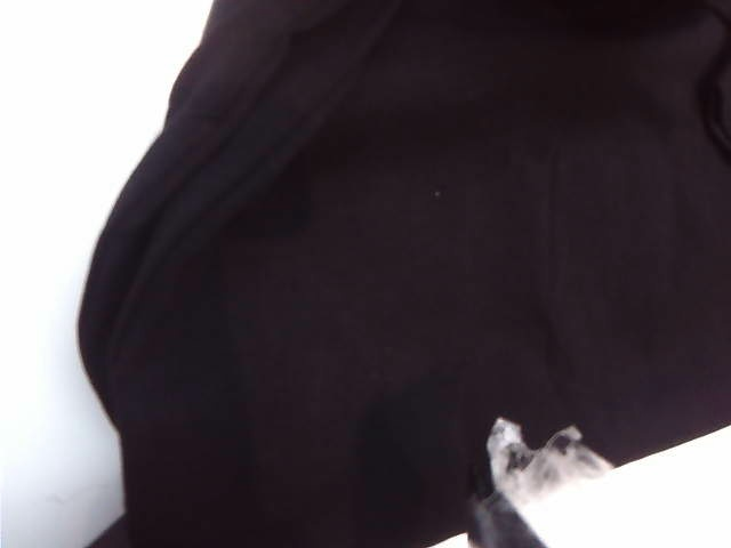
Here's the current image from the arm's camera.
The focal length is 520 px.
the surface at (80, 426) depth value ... 9.2 cm.
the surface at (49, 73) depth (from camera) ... 8.8 cm.
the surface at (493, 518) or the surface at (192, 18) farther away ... The surface at (192, 18).
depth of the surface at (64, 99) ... 9.0 cm.
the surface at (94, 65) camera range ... 9.2 cm.
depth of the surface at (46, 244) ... 8.9 cm.
